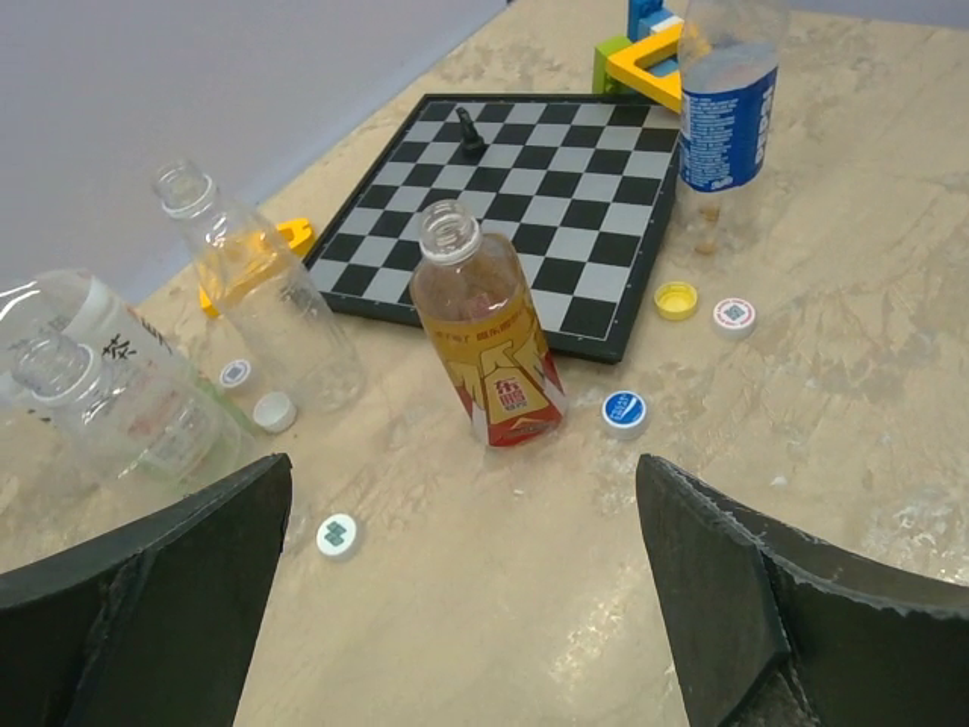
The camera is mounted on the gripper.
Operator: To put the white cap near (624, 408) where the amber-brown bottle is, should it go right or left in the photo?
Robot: Left.
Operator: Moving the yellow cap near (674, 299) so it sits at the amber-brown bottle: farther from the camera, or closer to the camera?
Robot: Closer.
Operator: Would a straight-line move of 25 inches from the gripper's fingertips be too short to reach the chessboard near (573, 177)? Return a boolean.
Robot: False
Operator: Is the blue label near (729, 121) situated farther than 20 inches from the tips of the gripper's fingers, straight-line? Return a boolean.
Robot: False
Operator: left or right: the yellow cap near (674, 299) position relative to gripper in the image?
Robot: Right.
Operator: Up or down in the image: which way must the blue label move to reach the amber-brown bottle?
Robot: Down.
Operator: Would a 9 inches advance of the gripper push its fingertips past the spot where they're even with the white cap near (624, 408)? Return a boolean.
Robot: True
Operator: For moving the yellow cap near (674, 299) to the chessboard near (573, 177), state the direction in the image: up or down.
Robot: Up.
